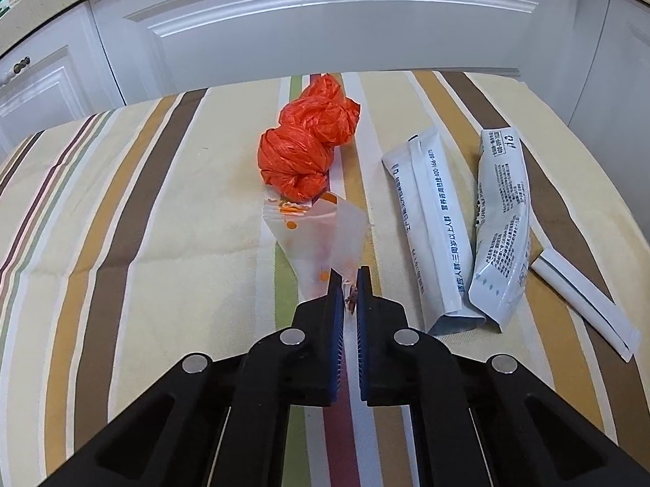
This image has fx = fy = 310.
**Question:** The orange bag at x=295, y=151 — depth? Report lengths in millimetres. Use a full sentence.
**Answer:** The distance between the lens and the orange bag at x=295, y=151 is 172 mm.

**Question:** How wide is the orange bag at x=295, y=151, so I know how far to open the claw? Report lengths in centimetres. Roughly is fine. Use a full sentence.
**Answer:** The orange bag at x=295, y=151 has a width of 4 cm.

